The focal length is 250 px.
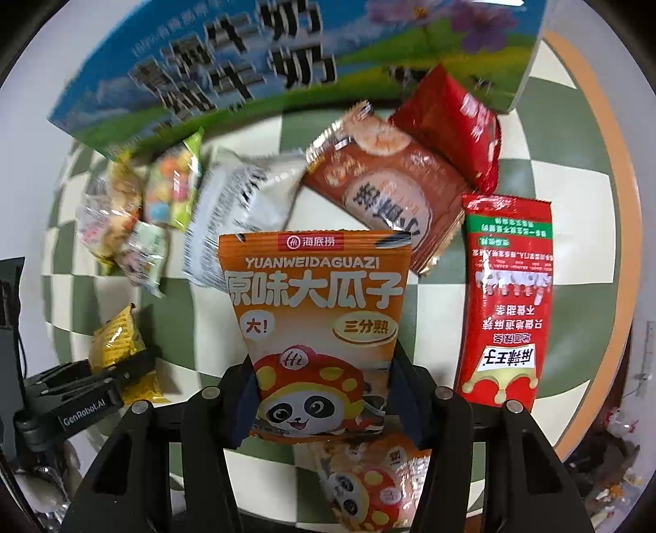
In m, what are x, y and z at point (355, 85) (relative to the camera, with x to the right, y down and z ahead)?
(0.017, -0.114, 0.118)

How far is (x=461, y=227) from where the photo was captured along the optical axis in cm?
12.1

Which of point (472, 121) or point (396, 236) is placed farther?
point (472, 121)

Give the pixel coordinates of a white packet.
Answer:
(238,204)

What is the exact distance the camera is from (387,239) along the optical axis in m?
0.07

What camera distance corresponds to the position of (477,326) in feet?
0.36

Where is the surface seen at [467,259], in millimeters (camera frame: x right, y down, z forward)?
(74, -10, 119)

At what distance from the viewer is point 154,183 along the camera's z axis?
162 millimetres

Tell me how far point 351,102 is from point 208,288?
0.15 meters

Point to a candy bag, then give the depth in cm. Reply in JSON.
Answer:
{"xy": [172, 189], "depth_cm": 15.9}

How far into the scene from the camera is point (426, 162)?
118mm

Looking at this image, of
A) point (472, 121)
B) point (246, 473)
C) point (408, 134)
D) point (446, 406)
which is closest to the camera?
point (446, 406)

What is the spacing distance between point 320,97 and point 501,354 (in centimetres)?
18.3

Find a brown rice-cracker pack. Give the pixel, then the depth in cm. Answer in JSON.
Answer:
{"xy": [381, 180], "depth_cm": 12.3}

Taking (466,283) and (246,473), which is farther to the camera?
(246,473)

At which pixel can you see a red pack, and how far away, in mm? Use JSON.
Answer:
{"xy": [458, 127], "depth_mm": 97}

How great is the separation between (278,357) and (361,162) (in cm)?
10.4

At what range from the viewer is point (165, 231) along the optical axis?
0.17 metres

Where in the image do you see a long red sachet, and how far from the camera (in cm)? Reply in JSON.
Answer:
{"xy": [504, 303], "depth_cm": 10.7}

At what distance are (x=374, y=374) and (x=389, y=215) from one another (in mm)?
76

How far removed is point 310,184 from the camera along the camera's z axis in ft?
0.44

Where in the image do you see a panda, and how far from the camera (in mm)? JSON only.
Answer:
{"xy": [315, 328], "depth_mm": 81}

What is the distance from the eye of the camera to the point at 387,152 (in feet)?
0.40
